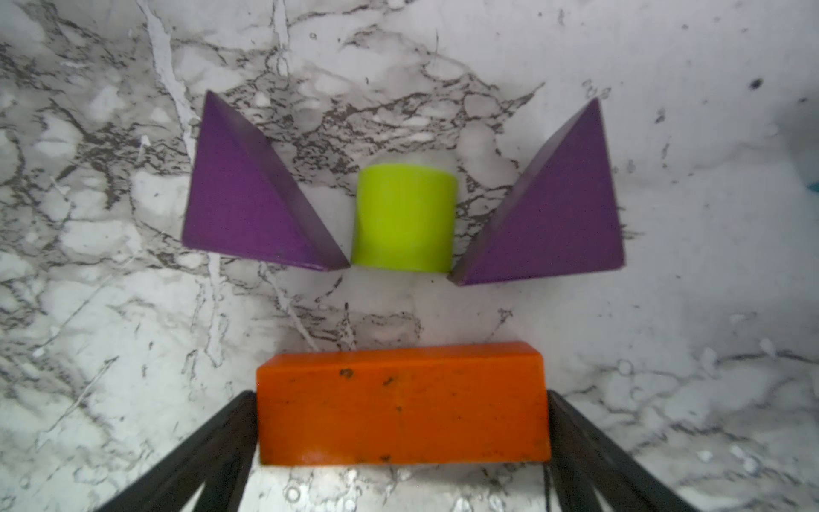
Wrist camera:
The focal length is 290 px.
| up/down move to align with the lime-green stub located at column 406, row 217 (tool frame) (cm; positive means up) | 6 |
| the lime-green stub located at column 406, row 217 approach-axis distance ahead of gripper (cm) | 2 |
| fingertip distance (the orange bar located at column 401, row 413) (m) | 0.01 |
